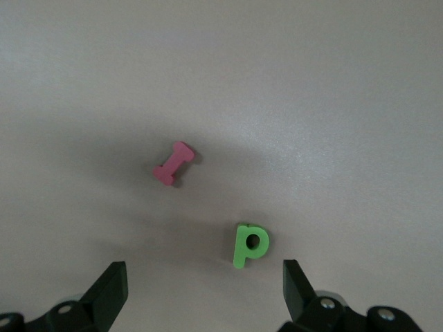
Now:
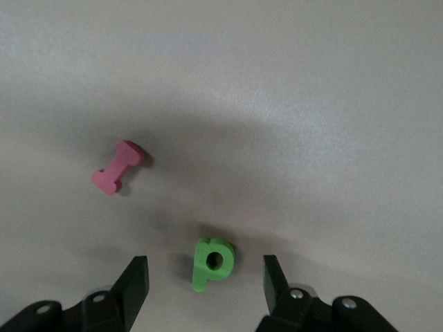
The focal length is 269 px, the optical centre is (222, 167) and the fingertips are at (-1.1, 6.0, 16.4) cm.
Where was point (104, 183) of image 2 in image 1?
[163, 176]
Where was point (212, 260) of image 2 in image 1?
[251, 240]
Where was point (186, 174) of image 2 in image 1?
[230, 170]
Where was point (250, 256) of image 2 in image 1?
[282, 240]
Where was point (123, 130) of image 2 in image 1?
[177, 132]
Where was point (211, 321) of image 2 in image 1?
[247, 296]
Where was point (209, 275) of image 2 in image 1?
[247, 254]
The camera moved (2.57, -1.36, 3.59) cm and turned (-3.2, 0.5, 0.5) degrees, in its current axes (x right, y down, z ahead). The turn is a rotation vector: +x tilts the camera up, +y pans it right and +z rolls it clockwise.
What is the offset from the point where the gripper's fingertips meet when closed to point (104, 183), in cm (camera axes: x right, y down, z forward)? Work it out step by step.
In image 1: (163, 176)
Lens distortion: small
Corrected for the turn = (163, 176) rotated by (3.2, -0.5, -0.5) degrees = (161, 162)
Shift in x = 161 - 104 = 57 px
Pixels from centre = 161 - 222 = -61 px
Depth = (focal length * move right - pixels from centre * move ahead) / shift = (269 * 2.57 - (-61) * 3.59) / 57 = (691.33 - (-218.99)) / 57 = 910.32 / 57 = 16.0 cm
Right of the camera = (x - centre x) * depth / focal length = (104 - 222) * 16.0 / 269 = -7.0 cm
Down from the camera = (y - centre y) * depth / focal length = (183 - 167) * 16.0 / 269 = 1.0 cm
Offset = (right, down, depth) - fingertips = (-7.0, 1.0, 16.0) - (-1.1, 6.0, 16.4) = (-5.9, -5.0, -0.4) cm
Between the fingers? no
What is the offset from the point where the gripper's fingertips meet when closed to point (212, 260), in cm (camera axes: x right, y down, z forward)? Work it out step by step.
In image 1: (251, 240)
Lens distortion: small
Corrected for the turn = (251, 240) rotated by (3.2, -0.5, -0.5) degrees = (249, 224)
Shift in x = 249 - 212 = 37 px
Pixels from centre = 249 - 222 = 27 px
Depth = (focal length * move right - pixels from centre * move ahead) / shift = (269 * 2.57 - 27 * 3.59) / 37 = (691.33 - 96.93) / 37 = 594.4 / 37 = 16.1 cm
Right of the camera = (x - centre x) * depth / focal length = (212 - 222) * 16.1 / 269 = -0.6 cm
Down from the camera = (y - centre y) * depth / focal length = (260 - 167) * 16.1 / 269 = 5.6 cm
Offset = (right, down, depth) - fingertips = (-0.6, 5.6, 16.1) - (-1.1, 6.0, 16.4) = (0.5, -0.4, -0.3) cm
Between the fingers? yes
